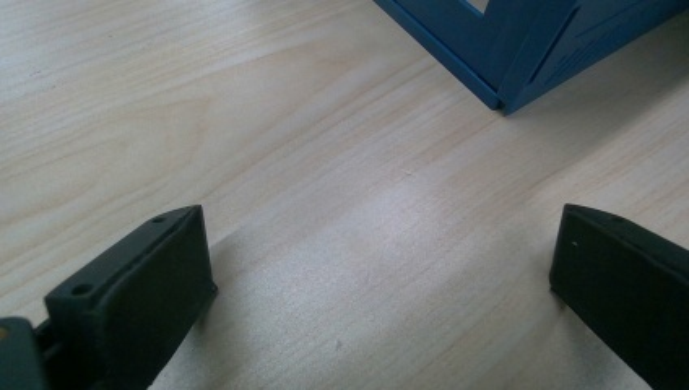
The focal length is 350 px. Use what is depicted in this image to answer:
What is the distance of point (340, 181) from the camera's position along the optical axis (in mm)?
111

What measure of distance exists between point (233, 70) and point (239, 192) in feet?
0.172

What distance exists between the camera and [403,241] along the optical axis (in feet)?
0.335

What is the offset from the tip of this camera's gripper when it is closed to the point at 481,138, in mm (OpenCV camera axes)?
(36, -26, 5)

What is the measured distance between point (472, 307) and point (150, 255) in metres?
0.078

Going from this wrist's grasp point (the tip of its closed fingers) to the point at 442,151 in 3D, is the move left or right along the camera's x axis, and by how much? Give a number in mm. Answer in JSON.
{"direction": "right", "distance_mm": 23}

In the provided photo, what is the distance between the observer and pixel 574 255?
76 millimetres

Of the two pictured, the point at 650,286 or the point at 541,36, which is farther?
the point at 541,36

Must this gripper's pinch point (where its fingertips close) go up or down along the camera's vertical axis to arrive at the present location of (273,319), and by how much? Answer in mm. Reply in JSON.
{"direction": "down", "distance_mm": 25}

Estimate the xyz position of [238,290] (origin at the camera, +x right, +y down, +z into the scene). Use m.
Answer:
(-0.029, 0.026, 0.096)

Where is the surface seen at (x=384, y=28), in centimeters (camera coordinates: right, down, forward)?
(1.6, -6.8, 14.3)

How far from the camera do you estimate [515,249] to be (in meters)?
0.101

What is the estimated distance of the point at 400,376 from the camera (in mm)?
87

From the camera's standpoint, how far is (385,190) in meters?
0.110

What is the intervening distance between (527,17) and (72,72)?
0.157 meters

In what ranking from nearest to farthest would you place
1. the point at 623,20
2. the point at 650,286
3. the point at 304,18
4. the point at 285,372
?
1. the point at 650,286
2. the point at 285,372
3. the point at 623,20
4. the point at 304,18

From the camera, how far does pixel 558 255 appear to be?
82mm

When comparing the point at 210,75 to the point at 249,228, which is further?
the point at 210,75

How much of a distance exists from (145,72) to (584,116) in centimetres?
16.0

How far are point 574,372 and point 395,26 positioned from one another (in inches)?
5.15

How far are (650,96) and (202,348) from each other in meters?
0.169

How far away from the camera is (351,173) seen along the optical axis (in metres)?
0.112

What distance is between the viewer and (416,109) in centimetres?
12.4

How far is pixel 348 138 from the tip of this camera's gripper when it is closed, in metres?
0.028

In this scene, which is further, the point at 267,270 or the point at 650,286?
the point at 267,270

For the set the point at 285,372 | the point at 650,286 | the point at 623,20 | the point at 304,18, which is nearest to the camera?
the point at 650,286

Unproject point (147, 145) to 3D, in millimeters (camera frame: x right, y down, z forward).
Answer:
(-66, -17, 117)
